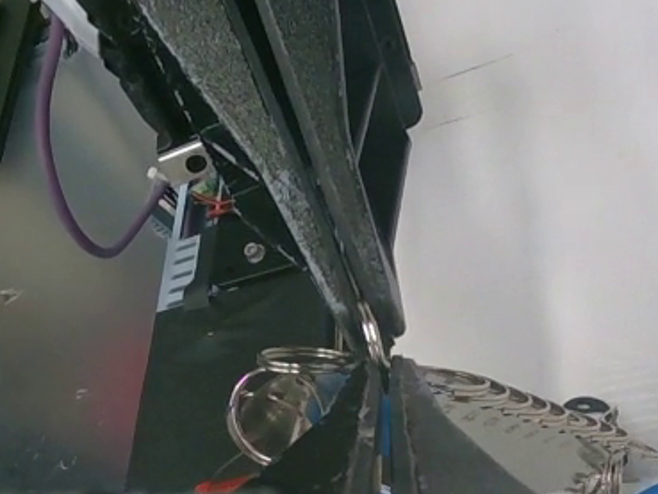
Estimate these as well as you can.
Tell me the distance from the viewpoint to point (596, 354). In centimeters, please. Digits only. 31.6
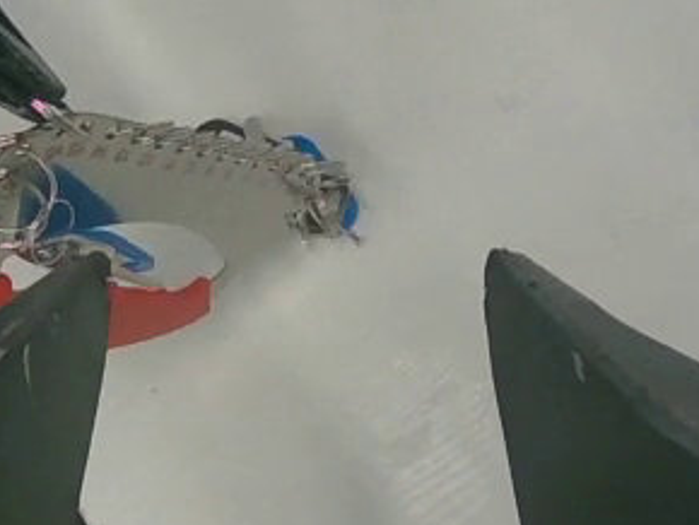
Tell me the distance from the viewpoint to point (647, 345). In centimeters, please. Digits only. 10.8
